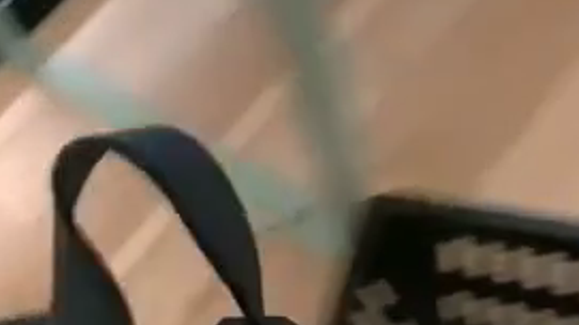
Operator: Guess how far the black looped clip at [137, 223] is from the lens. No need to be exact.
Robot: 27 cm.
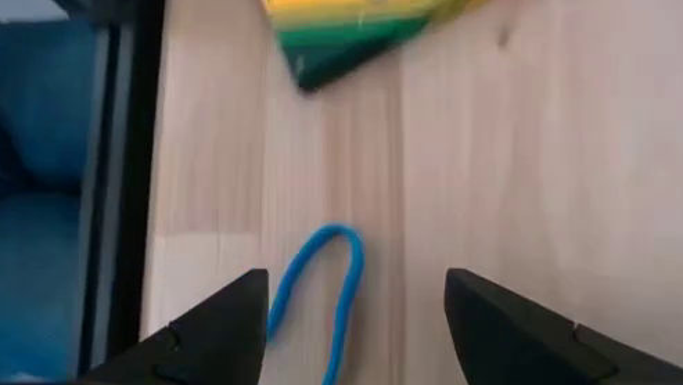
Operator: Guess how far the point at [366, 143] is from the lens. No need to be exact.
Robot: 14 cm.
